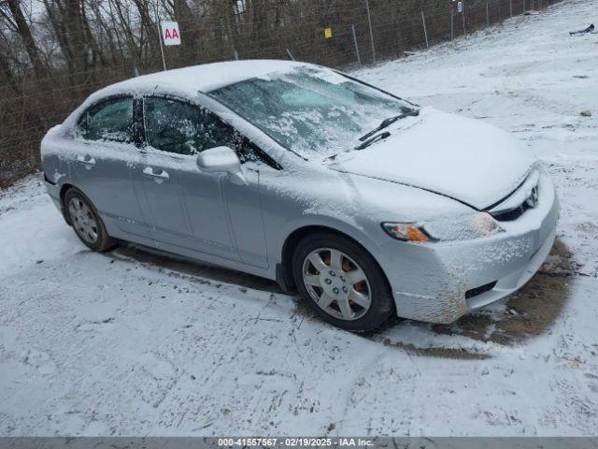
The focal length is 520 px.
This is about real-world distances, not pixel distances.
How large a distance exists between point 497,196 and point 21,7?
39.1 ft

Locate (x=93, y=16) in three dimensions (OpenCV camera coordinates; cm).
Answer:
(-524, -531, 1320)

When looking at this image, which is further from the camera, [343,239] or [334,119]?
[334,119]

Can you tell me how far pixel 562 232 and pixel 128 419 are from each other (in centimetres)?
329

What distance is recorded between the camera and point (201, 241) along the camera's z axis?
12.3 ft

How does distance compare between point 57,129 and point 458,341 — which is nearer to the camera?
point 458,341

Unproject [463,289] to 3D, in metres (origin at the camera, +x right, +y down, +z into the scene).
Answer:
(0.87, 0.34, 2.74)

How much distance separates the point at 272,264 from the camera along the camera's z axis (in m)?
3.38

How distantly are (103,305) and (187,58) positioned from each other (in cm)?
1082

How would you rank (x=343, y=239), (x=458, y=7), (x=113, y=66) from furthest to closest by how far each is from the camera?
(x=458, y=7), (x=113, y=66), (x=343, y=239)

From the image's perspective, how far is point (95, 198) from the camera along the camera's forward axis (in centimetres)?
452

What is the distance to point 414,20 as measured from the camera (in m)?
20.7

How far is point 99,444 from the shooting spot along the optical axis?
264 centimetres

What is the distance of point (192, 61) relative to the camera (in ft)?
44.4

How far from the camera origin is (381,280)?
2.89 m

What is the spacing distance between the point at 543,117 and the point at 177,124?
5.43 metres

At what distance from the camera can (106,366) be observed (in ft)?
10.6

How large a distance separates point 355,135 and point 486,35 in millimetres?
21091

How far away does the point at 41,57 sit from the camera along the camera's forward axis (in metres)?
10.8

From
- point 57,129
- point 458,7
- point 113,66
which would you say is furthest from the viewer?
point 458,7

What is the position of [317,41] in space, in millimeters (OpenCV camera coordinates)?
(609, -6108, 17281)

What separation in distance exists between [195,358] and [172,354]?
0.18 metres
